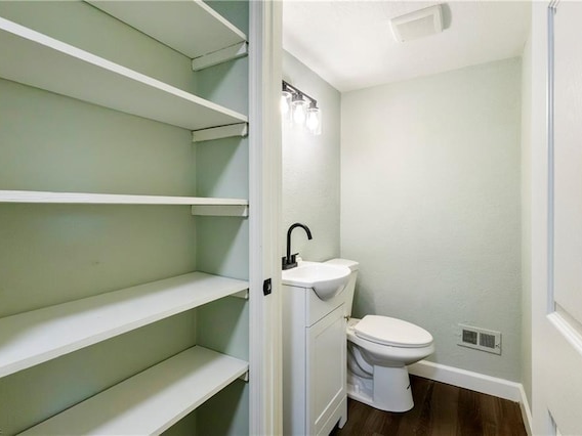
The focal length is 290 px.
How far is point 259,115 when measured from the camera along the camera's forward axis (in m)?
1.03

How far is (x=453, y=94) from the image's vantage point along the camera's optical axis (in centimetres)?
205

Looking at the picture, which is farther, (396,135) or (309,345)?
(396,135)

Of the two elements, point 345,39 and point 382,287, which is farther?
point 382,287

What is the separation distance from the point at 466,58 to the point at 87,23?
2104mm

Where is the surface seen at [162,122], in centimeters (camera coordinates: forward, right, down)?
(109, -49, -36)

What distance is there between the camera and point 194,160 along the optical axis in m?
1.22

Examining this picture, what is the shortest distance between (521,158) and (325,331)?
1.66 m

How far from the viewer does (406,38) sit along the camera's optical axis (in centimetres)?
163

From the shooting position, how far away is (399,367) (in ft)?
5.87

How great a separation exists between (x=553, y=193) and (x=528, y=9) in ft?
4.62

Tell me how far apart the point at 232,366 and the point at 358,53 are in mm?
1898

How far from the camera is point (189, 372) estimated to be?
1.03 metres

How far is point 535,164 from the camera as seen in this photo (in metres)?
0.70

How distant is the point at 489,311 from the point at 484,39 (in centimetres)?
173

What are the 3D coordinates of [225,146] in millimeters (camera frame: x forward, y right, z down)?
(1140, -257, -282)

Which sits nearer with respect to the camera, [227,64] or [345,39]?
[227,64]

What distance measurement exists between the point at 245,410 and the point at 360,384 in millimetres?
1161

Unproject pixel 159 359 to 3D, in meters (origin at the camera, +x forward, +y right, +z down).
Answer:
(1.08, -0.49, 0.53)

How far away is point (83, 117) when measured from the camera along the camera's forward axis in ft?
2.86

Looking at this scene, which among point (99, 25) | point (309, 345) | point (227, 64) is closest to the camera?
point (99, 25)

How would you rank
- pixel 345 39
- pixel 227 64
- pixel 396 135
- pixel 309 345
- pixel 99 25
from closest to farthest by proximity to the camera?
pixel 99 25 → pixel 227 64 → pixel 309 345 → pixel 345 39 → pixel 396 135

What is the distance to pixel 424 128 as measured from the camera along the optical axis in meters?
2.14
